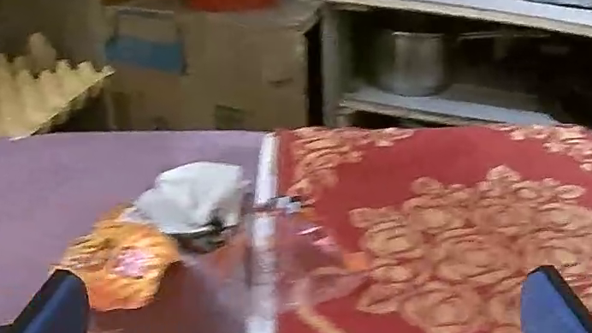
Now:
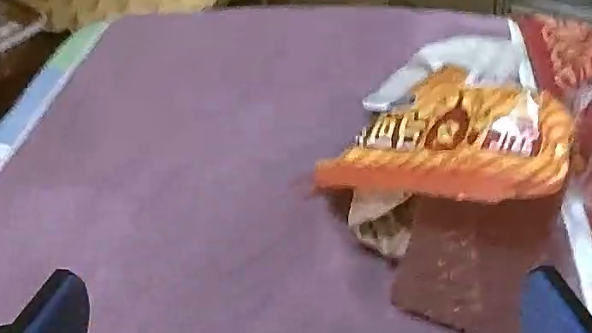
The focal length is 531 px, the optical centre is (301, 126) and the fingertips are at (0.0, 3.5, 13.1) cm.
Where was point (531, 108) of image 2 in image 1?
[150, 239]
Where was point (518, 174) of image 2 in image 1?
[125, 291]
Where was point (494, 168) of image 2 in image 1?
[111, 286]
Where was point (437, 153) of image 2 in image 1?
[89, 272]
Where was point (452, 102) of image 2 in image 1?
[108, 234]
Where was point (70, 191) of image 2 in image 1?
out of view
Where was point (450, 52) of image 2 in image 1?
[173, 179]
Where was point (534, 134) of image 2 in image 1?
[144, 262]
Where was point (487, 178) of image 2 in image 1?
[106, 293]
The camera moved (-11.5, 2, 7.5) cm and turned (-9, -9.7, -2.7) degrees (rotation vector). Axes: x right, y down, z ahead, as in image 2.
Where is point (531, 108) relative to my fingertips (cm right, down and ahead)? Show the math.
Same point in image 1: (150, 239)
Lens distortion: too large to triangulate
Estimated depth ≈ 17.2 cm
Right of the camera ≈ 8.0 cm
Down from the camera ≈ -0.6 cm
From the fingertips = (right, down, depth) - fingertips = (8.0, -0.6, 17.2) - (0.0, 3.5, 13.1) = (8.0, -4.1, 4.1) cm
Between the fingers? no
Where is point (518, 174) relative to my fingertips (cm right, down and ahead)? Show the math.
Same point in image 1: (125, 291)
Lens distortion: too large to triangulate
Estimated depth ≈ 16.3 cm
Right of the camera ≈ 7.1 cm
Down from the camera ≈ 1.6 cm
From the fingertips = (right, down, depth) - fingertips = (7.1, 1.6, 16.3) - (0.0, 3.5, 13.1) = (7.1, -1.9, 3.2) cm
Between the fingers? no
